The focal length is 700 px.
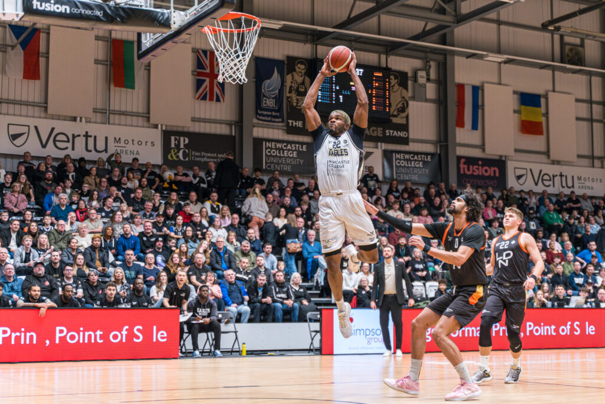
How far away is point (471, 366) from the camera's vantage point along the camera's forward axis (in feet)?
40.7

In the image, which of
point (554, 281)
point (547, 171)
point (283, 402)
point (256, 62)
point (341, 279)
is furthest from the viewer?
point (547, 171)

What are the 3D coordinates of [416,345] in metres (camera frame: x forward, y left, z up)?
(8.01, -1.30, -1.63)

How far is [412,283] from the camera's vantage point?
18.7m

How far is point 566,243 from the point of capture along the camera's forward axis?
23484 millimetres

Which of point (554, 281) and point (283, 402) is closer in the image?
point (283, 402)

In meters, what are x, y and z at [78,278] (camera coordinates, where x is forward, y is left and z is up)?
(15.22, 4.83, -1.66)

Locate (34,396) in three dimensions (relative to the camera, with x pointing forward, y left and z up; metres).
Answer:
(7.65, 2.91, -2.11)

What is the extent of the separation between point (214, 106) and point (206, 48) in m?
2.03

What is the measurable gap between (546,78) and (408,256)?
14912 mm

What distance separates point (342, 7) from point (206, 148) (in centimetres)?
767

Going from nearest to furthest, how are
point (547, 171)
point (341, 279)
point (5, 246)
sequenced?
point (341, 279)
point (5, 246)
point (547, 171)

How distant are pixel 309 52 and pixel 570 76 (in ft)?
41.6

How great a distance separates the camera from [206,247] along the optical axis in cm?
1734

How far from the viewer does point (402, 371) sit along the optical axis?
11305mm

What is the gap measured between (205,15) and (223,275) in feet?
22.9

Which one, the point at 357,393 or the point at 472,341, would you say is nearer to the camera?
the point at 357,393

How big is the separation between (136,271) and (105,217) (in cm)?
306

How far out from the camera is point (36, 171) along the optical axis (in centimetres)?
1953

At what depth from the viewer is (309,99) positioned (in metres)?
8.23

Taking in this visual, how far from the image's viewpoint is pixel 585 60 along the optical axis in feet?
102

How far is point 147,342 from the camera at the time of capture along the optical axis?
13695 mm

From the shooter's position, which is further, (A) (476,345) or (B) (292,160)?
(B) (292,160)
